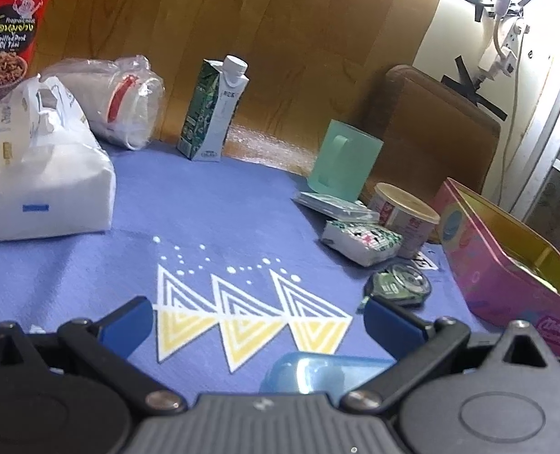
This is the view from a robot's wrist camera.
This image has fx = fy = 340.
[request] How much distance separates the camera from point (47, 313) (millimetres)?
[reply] I'd estimate 133 mm.
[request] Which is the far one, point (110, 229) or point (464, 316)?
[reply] Point (464, 316), by depth.
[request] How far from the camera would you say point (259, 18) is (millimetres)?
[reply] Somewhere near 409 mm.
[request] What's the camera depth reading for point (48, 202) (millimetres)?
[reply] Looks like 162 mm.
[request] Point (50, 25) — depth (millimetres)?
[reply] Somewhere near 327 mm.
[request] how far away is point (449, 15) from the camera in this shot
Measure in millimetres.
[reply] 459 mm from the camera.
